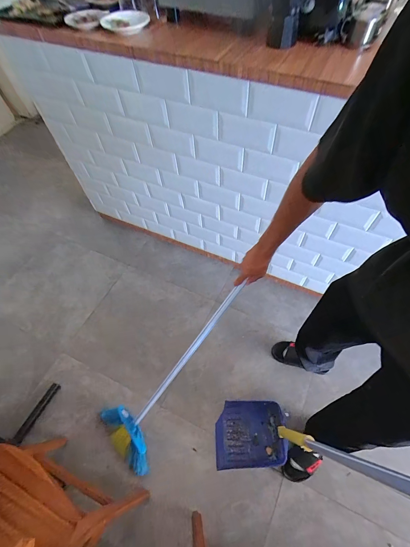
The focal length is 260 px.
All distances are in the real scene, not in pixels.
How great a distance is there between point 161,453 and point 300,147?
49.56 inches

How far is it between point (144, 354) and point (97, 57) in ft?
3.901

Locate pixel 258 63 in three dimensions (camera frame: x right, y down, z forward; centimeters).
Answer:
(14.7, -55.5, 71.9)

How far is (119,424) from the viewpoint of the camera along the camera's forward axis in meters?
1.099

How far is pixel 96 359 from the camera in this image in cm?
134.4

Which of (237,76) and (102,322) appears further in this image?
(102,322)

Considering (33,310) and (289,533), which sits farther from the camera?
(33,310)

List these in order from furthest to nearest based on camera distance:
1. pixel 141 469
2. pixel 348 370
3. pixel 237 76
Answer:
pixel 348 370
pixel 141 469
pixel 237 76

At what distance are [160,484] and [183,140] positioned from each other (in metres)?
1.355

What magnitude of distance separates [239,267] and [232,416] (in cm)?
80.8

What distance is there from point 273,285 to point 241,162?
0.723m

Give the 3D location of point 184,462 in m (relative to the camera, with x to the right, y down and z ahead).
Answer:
(-0.080, 0.784, 1.023)

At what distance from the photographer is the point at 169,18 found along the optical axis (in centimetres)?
89.2

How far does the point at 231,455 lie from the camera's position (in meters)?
0.982

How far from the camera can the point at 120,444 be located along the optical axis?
3.524ft

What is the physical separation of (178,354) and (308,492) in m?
0.787

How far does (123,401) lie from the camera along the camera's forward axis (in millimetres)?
1174

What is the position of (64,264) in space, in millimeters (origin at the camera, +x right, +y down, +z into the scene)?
(-903, -52, 1718)

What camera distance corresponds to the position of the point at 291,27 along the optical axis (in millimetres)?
738

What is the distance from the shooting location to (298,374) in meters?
1.190

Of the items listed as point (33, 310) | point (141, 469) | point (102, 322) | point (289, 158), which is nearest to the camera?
point (289, 158)

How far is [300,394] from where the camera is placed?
1150 millimetres

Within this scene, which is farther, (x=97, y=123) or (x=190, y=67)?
(x=97, y=123)
